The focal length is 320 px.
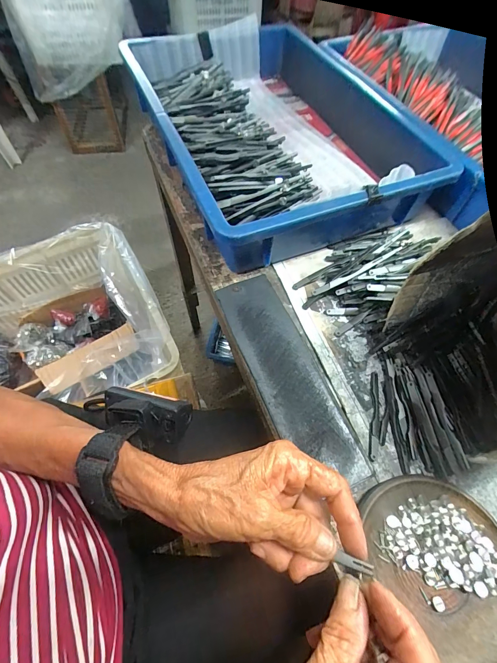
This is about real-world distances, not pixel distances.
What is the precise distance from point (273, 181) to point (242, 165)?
49mm

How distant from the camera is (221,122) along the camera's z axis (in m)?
0.38

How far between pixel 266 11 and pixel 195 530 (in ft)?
6.18

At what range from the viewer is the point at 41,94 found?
1.13m

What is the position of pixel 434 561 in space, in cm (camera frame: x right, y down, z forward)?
(13.2, 16.3, 22.5)

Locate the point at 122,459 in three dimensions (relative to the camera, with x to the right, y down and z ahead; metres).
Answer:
(-0.082, 0.083, 0.206)

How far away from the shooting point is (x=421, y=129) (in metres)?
0.41

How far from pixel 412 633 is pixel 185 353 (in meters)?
0.88

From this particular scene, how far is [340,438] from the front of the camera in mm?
261

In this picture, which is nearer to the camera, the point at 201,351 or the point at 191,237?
the point at 191,237

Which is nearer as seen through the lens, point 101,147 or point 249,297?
point 249,297

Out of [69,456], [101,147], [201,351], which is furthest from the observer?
[101,147]

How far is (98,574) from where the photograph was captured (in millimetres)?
263

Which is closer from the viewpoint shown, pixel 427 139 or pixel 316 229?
pixel 316 229

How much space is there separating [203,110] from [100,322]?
0.69 m

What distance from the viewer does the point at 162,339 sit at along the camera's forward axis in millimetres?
625

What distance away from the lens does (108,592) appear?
261 mm

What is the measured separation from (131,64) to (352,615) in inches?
23.69

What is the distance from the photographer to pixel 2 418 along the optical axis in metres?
0.23

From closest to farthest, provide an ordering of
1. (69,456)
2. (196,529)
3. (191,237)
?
(196,529), (69,456), (191,237)

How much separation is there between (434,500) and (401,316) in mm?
156

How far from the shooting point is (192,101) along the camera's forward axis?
0.39 meters

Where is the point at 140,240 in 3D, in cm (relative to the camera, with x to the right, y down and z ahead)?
(-40.9, -34.3, 120.2)
